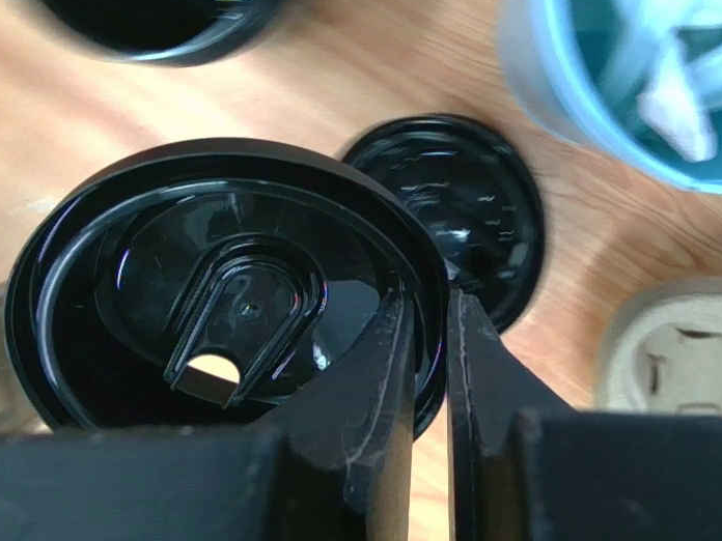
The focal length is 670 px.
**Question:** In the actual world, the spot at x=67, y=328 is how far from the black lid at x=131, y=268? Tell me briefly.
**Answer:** I'd say 0.7 inches.

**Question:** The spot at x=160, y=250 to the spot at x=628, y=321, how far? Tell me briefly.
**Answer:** Estimated: 7.6 inches.

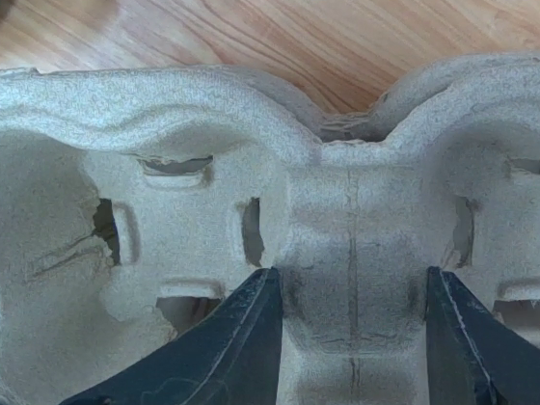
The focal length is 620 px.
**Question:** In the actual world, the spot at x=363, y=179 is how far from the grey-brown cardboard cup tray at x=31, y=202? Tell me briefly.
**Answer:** I'd say 3.6 inches.

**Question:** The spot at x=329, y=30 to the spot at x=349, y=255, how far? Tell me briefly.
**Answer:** Estimated: 4.8 inches.

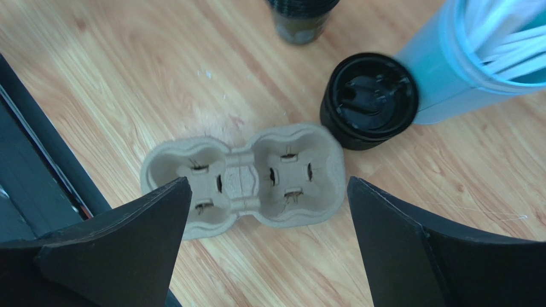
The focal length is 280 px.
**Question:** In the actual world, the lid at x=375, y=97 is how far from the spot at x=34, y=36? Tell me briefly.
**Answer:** I'd say 18.5 inches.

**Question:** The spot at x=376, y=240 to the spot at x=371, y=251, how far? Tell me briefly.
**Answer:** Estimated: 0.4 inches.

